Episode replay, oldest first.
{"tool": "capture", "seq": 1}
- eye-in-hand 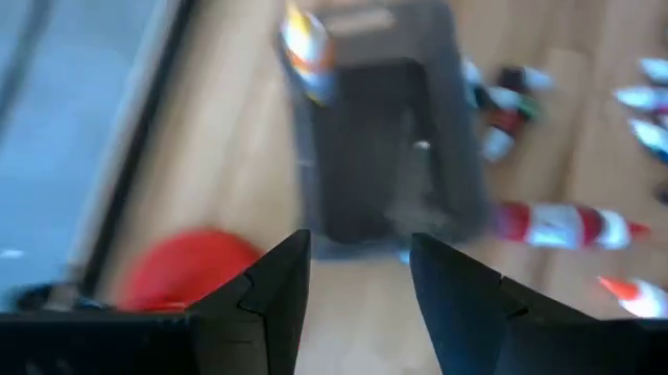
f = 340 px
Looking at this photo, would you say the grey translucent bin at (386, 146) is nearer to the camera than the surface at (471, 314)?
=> nope
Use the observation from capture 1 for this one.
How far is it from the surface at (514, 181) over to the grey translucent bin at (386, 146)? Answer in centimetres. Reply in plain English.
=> Just about 12.1 centimeters.
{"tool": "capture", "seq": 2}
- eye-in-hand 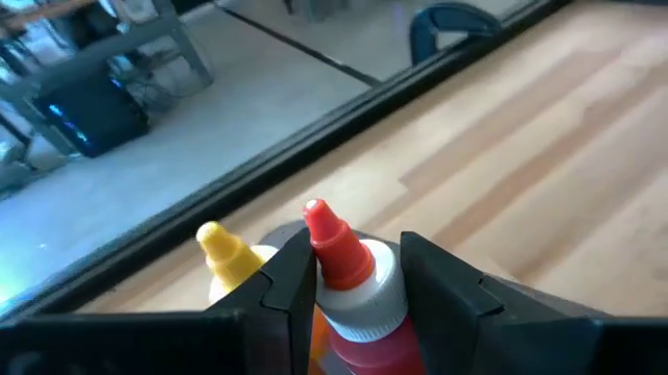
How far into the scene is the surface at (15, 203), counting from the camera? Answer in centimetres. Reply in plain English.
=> The camera is 207.8 centimeters from the surface at (15, 203).
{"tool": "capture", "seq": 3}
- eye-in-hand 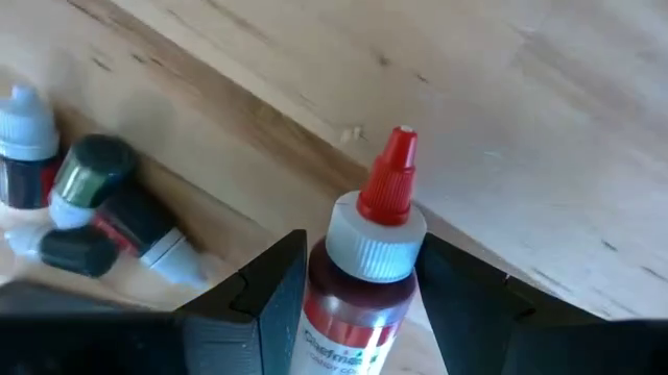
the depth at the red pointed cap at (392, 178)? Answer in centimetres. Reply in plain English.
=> It's about 8.7 centimeters away.
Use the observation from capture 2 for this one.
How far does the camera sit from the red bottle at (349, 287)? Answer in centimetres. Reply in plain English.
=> Approximately 9.1 centimeters.
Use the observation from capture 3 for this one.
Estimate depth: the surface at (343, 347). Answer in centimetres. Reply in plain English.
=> The depth is 9.5 centimeters.
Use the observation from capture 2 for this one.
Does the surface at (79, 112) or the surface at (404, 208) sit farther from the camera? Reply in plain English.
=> The surface at (79, 112) is the farther one.
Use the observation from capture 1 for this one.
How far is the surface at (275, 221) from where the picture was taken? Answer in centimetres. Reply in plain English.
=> The depth is 32.7 centimeters.
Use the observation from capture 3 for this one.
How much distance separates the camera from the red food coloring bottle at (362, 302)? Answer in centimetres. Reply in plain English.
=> Around 8.9 centimeters.
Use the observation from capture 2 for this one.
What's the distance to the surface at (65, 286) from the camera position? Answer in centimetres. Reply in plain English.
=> Around 24.5 centimeters.
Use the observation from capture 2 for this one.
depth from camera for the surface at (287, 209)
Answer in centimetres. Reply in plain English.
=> I'd estimate 26.6 centimeters.
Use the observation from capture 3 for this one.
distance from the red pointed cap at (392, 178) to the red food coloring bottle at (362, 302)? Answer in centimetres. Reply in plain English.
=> 3.4 centimeters
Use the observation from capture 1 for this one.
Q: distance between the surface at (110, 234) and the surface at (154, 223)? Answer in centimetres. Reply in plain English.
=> Roughly 4.4 centimeters in a straight line.
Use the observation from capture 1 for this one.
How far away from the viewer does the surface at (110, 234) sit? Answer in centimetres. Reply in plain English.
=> Depth: 33.5 centimeters.
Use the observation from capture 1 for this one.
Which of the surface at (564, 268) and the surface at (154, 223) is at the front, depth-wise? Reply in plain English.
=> I'd say the surface at (564, 268).
